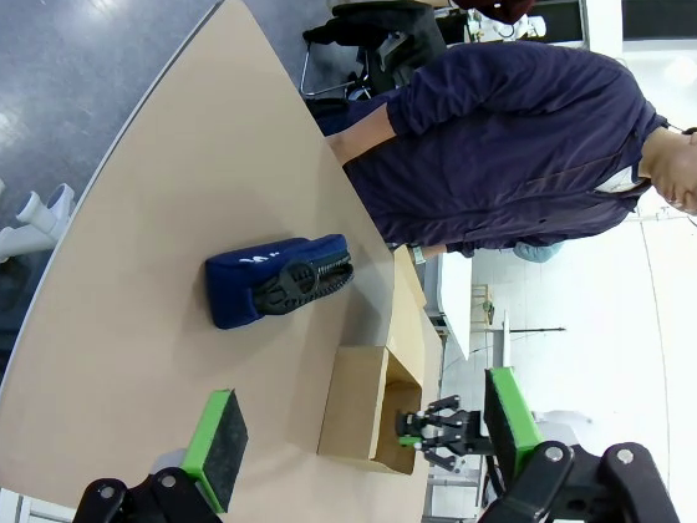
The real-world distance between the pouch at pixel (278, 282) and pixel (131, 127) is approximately 20.2 cm.
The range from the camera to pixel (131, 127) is 36.7 cm.
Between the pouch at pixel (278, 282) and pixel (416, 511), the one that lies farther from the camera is pixel (416, 511).
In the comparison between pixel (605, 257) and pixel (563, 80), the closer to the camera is pixel (563, 80).
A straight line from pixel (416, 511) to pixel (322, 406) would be 66.7 cm long.
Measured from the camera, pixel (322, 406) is 67.8 cm away.
